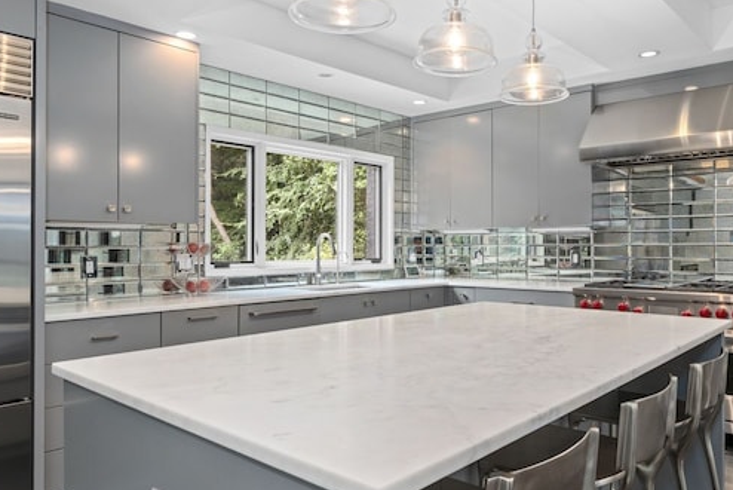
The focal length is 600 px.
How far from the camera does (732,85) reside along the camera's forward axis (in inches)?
146

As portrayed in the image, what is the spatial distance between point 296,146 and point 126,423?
3.45 meters

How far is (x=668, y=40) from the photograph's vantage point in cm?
344

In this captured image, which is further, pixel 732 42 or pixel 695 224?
pixel 695 224

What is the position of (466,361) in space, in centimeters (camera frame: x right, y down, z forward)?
(27, 31, 161)

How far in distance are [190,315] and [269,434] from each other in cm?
233

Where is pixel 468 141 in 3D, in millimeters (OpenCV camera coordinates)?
(858, -864, 5070)

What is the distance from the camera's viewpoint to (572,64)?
14.0 ft

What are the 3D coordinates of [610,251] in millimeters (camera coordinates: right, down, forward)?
(1886, 52, 4557)

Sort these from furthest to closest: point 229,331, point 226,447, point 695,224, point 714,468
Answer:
1. point 695,224
2. point 229,331
3. point 714,468
4. point 226,447

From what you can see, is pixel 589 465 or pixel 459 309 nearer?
pixel 589 465

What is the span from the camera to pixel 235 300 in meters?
3.43

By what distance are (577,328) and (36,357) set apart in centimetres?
224

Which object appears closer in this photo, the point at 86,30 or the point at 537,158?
the point at 86,30

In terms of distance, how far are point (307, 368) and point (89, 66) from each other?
2397mm

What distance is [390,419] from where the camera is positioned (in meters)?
1.09

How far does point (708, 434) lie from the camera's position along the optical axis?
219 centimetres

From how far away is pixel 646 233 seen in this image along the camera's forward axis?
440 cm

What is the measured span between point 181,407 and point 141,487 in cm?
28

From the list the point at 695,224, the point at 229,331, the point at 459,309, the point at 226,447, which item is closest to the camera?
the point at 226,447

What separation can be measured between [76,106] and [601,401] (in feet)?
9.32

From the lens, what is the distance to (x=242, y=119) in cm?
425

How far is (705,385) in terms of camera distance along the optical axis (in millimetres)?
1868
